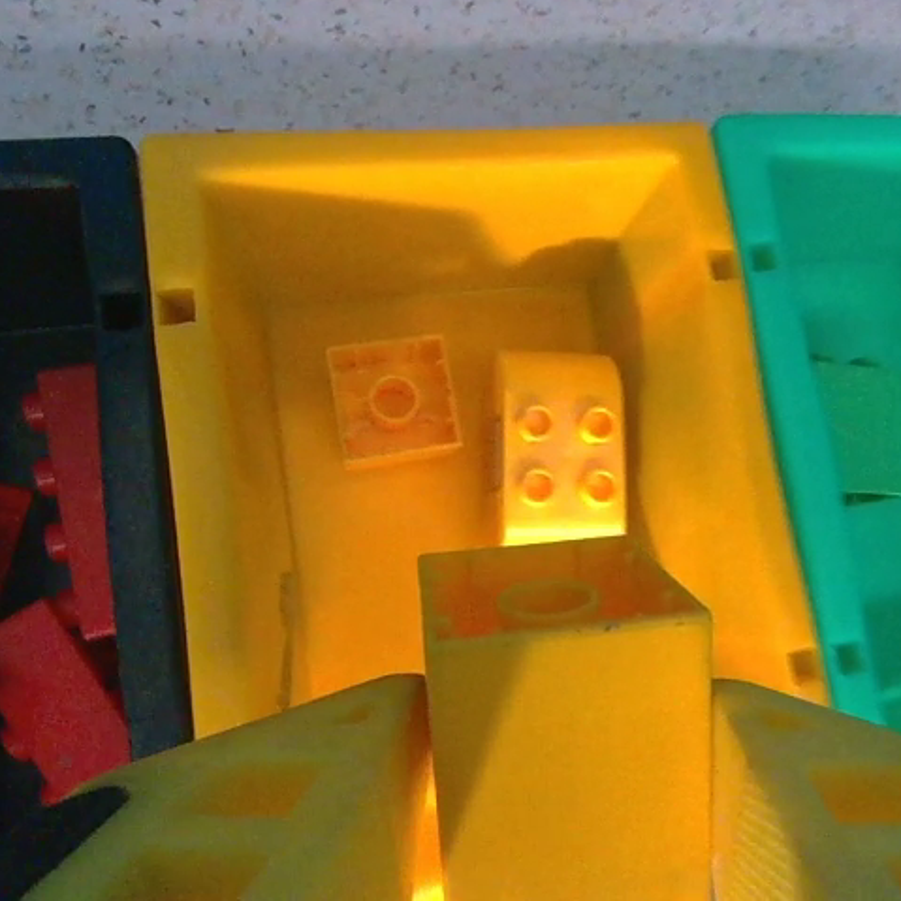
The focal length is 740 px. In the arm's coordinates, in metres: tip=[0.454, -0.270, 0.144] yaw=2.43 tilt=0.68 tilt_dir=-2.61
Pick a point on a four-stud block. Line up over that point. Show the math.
Four-stud block: at (557, 450)
Going straight down, the gripper lands at: (562, 717)
Error right in the picture ≈ 0.020 m
Error up in the picture ≈ 0.049 m
Picture right, in the arm's axes = (cos(yaw), sin(yaw)) = (cos(2.43), sin(2.43)) = (-0.757, 0.653)
Picture up, in the arm's axes = (-sin(yaw), cos(yaw)) = (-0.653, -0.757)
Move = error right × picture right + error up × picture up = 0.020 × (-0.757, 0.653) + 0.049 × (-0.653, -0.757) = (-0.047, -0.024) m
New position = tip + move = (0.454, -0.270) + (-0.047, -0.024) = (0.407, -0.294) m
Length of the move = √((-0.047)² + (-0.024)²) = 0.053 m
Lined up already (within 0.02 m)? 0.053 ≥ 0.02, so no
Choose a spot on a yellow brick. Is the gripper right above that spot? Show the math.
Yellow brick: at (557, 619)
Going straight down, the gripper lands at: (562, 717)
Error right in the picture ≈ -0.003 m
Error up in the picture ≈ 0.013 m
Picture right, in the arm's axes = (cos(yaw), sin(yaw)) = (cos(2.43), sin(2.43)) = (-0.757, 0.653)
Picture up, in the arm's axes = (-sin(yaw), cos(yaw)) = (-0.653, -0.757)
Move = error right × picture right + error up × picture up = -0.003 × (-0.757, 0.653) + 0.013 × (-0.653, -0.757) = (-0.006, -0.012) m
New position = tip + move = (0.454, -0.270) + (-0.006, -0.012) = (0.448, -0.282) m
Length of the move = √((-0.006)² + (-0.012)²) = 0.013 m
Lined up (within 0.02 m)? 0.013 < 0.02, so yes
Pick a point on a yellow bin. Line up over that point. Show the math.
Yellow bin: at (236, 226)
Going straight down, the gripper lands at: (562, 717)
Error right in the picture ≈ -0.056 m
Error up in the picture ≈ 0.091 m
Picture right, in the arm's axes = (cos(yaw), sin(yaw)) = (cos(2.43), sin(2.43)) = (-0.757, 0.653)
Picture up, in the arm's axes = (-sin(yaw), cos(yaw)) = (-0.653, -0.757)
Move = error right × picture right + error up × picture up = -0.056 × (-0.757, 0.653) + 0.091 × (-0.653, -0.757) = (-0.017, -0.105) m
New position = tip + move = (0.454, -0.270) + (-0.017, -0.105) = (0.437, -0.375) m
Length of the move = √((-0.017)² + (-0.105)²) = 0.106 m
Lined up already (within 0.02 m)? 0.106 ≥ 0.02, so no
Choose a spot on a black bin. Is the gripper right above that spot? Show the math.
Black bin: at (117, 205)
Going straight down, the gripper lands at: (562, 717)
Error right in the picture ≈ -0.074 m
Error up in the picture ≈ 0.086 m
Picture right, in the arm's axes = (cos(yaw), sin(yaw)) = (cos(2.43), sin(2.43)) = (-0.757, 0.653)
Picture up, in the arm's axes = (-sin(yaw), cos(yaw)) = (-0.653, -0.757)
Move = error right × picture right + error up × picture up = -0.074 × (-0.757, 0.653) + 0.086 × (-0.653, -0.757) = (0.000, -0.113) m
New position = tip + move = (0.454, -0.270) + (0.000, -0.113) = (0.454, -0.383) m
Length of the move = √(0.000² + (-0.113)²) = 0.113 m
Lined up (within 0.02 m)? 0.113 ≥ 0.02, so no
